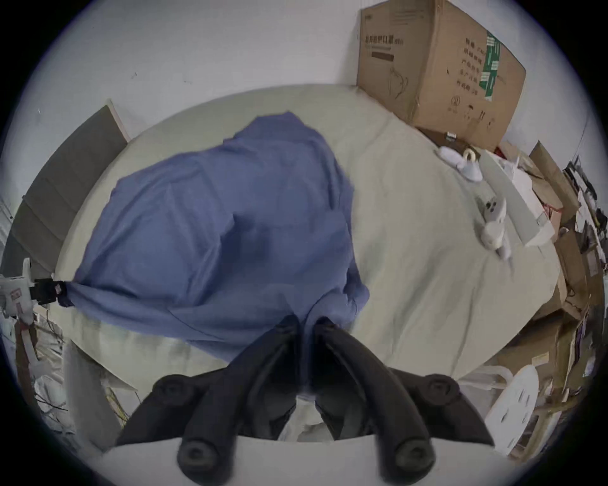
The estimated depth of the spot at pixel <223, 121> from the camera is 0.46 meters.
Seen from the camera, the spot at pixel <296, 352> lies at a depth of 0.08 meters.
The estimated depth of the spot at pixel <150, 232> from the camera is 0.22 meters.
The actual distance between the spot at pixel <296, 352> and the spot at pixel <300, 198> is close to 0.20 meters.
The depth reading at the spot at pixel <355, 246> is 0.22 meters.
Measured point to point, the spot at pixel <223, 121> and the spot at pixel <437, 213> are 0.63 meters apart.
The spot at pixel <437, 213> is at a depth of 0.24 meters.
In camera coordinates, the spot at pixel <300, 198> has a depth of 0.24 meters.
